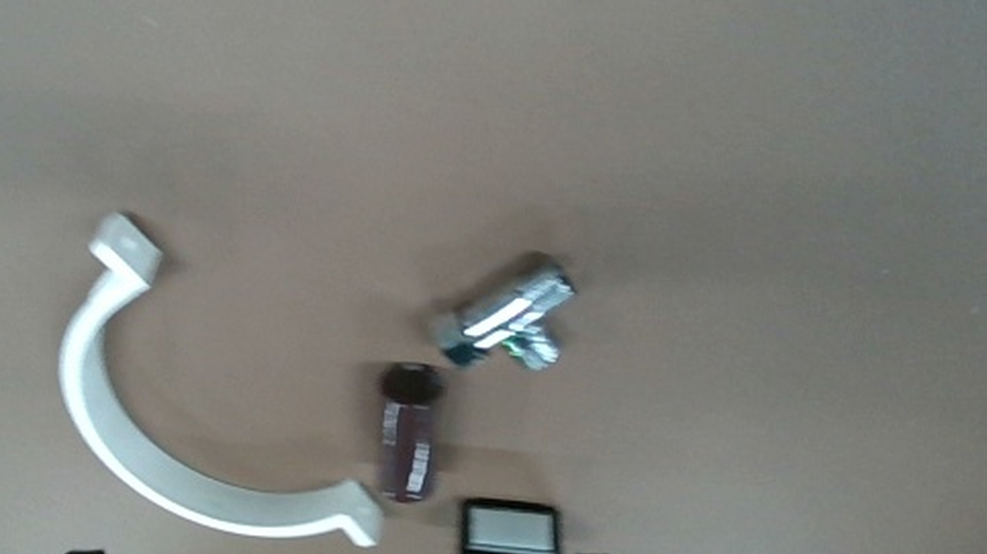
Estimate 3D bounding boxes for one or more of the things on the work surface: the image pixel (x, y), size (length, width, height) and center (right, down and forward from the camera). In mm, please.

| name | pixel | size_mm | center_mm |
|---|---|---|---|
| silver metal object | [509, 317] | [52, 45, 23] | [3, 12, 328] |
| white curved plastic handle | [131, 260] | [196, 96, 21] | [-142, 69, 362] |
| dark cylindrical capacitor | [411, 393] | [59, 27, 28] | [-38, 70, 360] |

